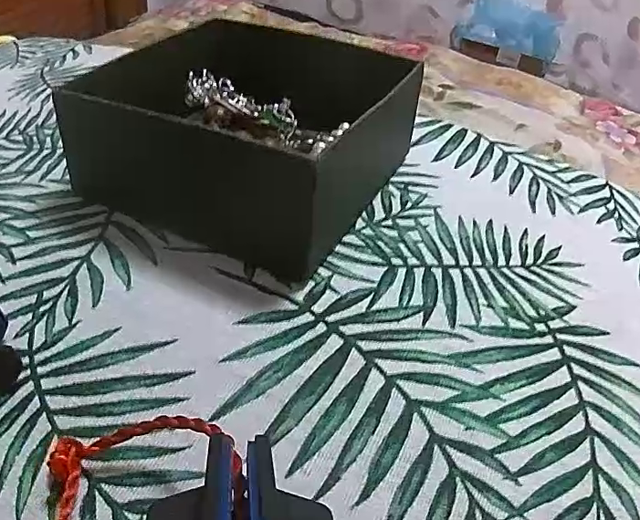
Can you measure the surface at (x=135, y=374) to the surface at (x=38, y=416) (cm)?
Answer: 3.6 cm
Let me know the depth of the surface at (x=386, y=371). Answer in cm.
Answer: 19.0 cm
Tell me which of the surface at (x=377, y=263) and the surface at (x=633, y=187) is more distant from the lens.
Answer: The surface at (x=633, y=187)
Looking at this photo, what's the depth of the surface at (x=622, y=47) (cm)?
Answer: 171.4 cm
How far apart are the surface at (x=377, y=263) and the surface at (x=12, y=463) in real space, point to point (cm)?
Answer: 15.9 cm
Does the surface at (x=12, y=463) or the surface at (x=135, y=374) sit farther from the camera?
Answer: The surface at (x=135, y=374)
